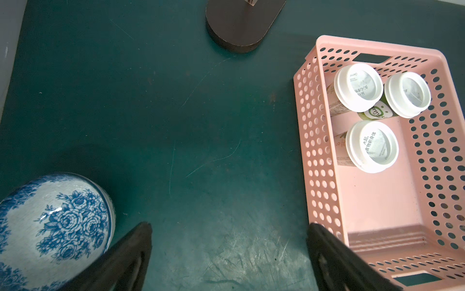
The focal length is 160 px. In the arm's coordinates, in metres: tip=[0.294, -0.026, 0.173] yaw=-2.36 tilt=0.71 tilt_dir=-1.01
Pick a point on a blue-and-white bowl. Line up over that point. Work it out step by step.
Blue-and-white bowl: pixel (57, 214)
Where the gripper would land: (211, 199)
Gap right in the picture ≈ -0.194 m
Gap up in the picture ≈ -0.011 m
Picture right, in the arm's axes = (cos(yaw), sin(yaw)) = (cos(-2.36), sin(-2.36)) = (-0.710, -0.704)
Picture up, in the arm's axes = (-sin(yaw), cos(yaw)) = (0.704, -0.710)
Move = gap right × picture right + gap up × picture up = -0.194 × (-0.710, -0.704) + (-0.011) × (0.704, -0.710) = (0.130, 0.144) m
Goal = tip + move = (0.294, -0.026) + (0.130, 0.144) = (0.424, 0.118) m
Distance to move = √(0.130² + 0.144²) = 0.194 m
Already lined up (within 0.02 m)? 0.194 ≥ 0.02, so no
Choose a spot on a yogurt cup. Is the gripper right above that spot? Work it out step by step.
Yogurt cup: pixel (367, 146)
Where the gripper would land: (211, 199)
Gap right in the picture ≈ 0.221 m
Gap up in the picture ≈ 0.072 m
Picture right, in the arm's axes = (cos(yaw), sin(yaw)) = (cos(-2.36), sin(-2.36)) = (-0.710, -0.704)
Picture up, in the arm's axes = (-sin(yaw), cos(yaw)) = (0.704, -0.710)
Move = gap right × picture right + gap up × picture up = 0.221 × (-0.710, -0.704) + 0.072 × (0.704, -0.710) = (-0.106, -0.207) m
Goal = tip + move = (0.294, -0.026) + (-0.106, -0.207) = (0.188, -0.233) m
Distance to move = √((-0.106)² + (-0.207)²) = 0.233 m
Lined up (within 0.02 m)? 0.233 ≥ 0.02, so no
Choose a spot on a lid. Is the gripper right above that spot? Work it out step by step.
Lid: pixel (407, 93)
Where the gripper would land: (211, 199)
Gap right in the picture ≈ 0.306 m
Gap up in the picture ≈ 0.153 m
Picture right, in the arm's axes = (cos(yaw), sin(yaw)) = (cos(-2.36), sin(-2.36)) = (-0.710, -0.704)
Picture up, in the arm's axes = (-sin(yaw), cos(yaw)) = (0.704, -0.710)
Move = gap right × picture right + gap up × picture up = 0.306 × (-0.710, -0.704) + 0.153 × (0.704, -0.710) = (-0.110, -0.324) m
Goal = tip + move = (0.294, -0.026) + (-0.110, -0.324) = (0.184, -0.350) m
Distance to move = √((-0.110)² + (-0.324)²) = 0.342 m
Lined up (within 0.02 m)? 0.342 ≥ 0.02, so no
